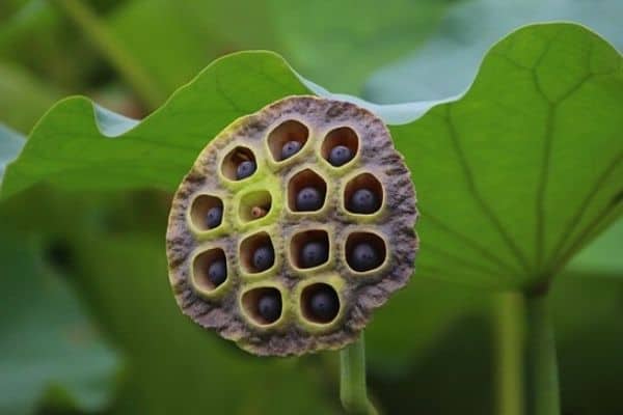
* **the lotus seed pod breadth:** 93 millimeters
